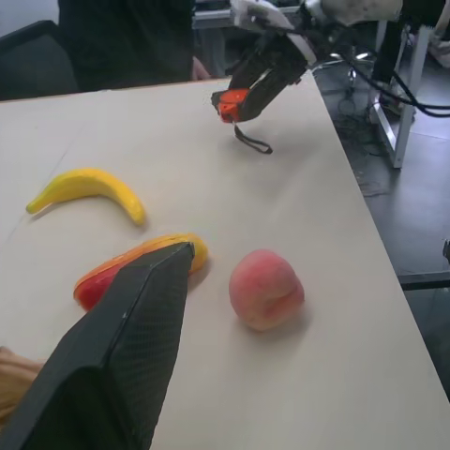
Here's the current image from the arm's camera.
Prompt: Discarding the one that sits higher in the picture, which of the peach or the curved yellow toy banana is kept?
Response: the peach

Prompt: Which way does the peach slide in the picture if it's pulled away from the curved yellow toy banana, right or left?
Response: right

Prompt: Which of the peach or the curved yellow toy banana does not have the other one to its right, from the camera's view?
Response: the peach

Prompt: If a portrait-mode effect kept the foreground crisp and blurred the background, which of the curved yellow toy banana or the peach would end up blurrier?
Response: the curved yellow toy banana

Prompt: Someone says the peach is farther from the camera than the curved yellow toy banana. Are they right?
Response: no

